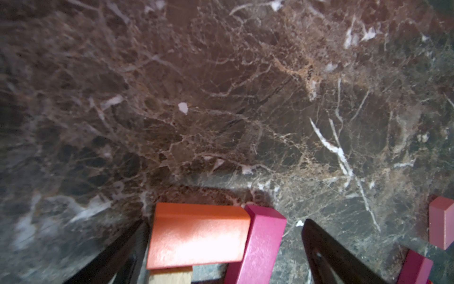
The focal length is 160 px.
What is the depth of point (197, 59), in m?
0.10
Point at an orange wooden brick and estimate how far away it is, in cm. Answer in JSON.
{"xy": [199, 235], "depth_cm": 9.4}
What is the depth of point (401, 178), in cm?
19.2
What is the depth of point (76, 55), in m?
0.08
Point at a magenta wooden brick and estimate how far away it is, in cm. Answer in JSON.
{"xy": [251, 271], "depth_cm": 11.0}
